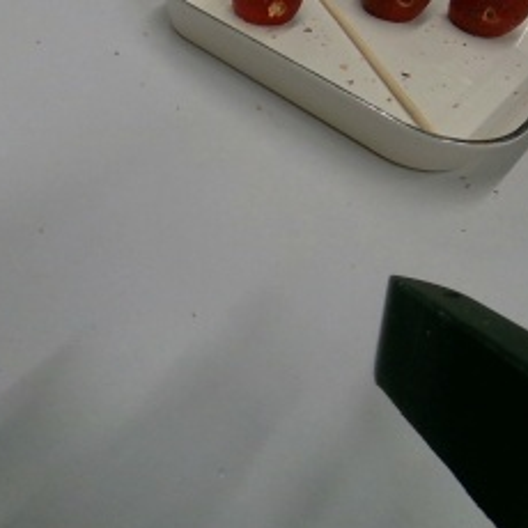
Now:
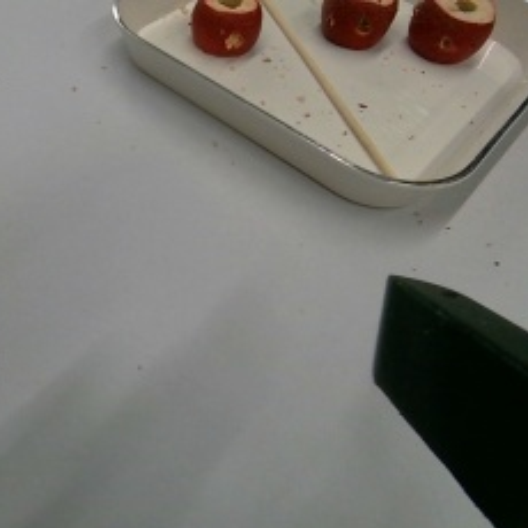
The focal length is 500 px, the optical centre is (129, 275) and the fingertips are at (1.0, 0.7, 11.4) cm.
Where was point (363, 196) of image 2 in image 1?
[411, 159]
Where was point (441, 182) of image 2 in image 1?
[493, 142]
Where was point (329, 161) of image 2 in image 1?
[378, 122]
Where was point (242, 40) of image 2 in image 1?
[284, 8]
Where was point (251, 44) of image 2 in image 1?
[293, 13]
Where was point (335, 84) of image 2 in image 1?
[377, 53]
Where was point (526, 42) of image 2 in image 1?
out of view
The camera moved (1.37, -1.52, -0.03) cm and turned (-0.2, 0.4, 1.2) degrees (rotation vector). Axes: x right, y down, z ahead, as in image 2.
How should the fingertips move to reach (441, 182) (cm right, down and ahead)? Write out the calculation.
Match in image 1: (493, 142)
Lens distortion: small
With the camera's turn undone = (493, 142) rotated by (0.2, -0.4, -1.2) degrees = (485, 133)
Shift in y = 133 - 182 = -49 px
Pixels from centre = 133 - 275 = -142 px
Depth = (focal length * move down - pixels from centre * move ahead) / shift = (500 * (-1.52) - (-142) * (-0.03)) / (-49) = (-760 - 4.26) / (-49) = -764.26 / (-49) = 15.6 cm
Right of the camera ≈ 9.9 cm
Down from the camera ≈ -2.9 cm
Offset = (right, down, depth) - fingertips = (9.9, -2.9, 15.6) - (1.0, 0.7, 11.4) = (8.9, -3.6, 4.2) cm
Would the fingertips close on that exact spot? no
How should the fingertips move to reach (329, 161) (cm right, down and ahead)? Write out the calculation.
Match in image 1: (378, 122)
Lens distortion: small
With the camera's turn undone = (378, 122) rotated by (0.2, -0.4, -1.2) degrees = (371, 115)
Shift in y = 115 - 161 = -46 px
Pixels from centre = 115 - 275 = -160 px
Depth = (focal length * move down - pixels from centre * move ahead) / shift = (500 * (-1.52) - (-160) * (-0.03)) / (-46) = (-760 - 4.8) / (-46) = -764.8 / (-46) = 16.6 cm
Right of the camera = (x - centre x) * depth / focal length = (329 - 129) * 16.6 / 500 = 6.6 cm
Down from the camera = (y - centre y) * depth / focal length = (161 - 275) * 16.6 / 500 = -3.8 cm
Offset = (right, down, depth) - fingertips = (6.6, -3.8, 16.6) - (1.0, 0.7, 11.4) = (5.6, -4.5, 5.2) cm
Would the fingertips close on that exact spot? no
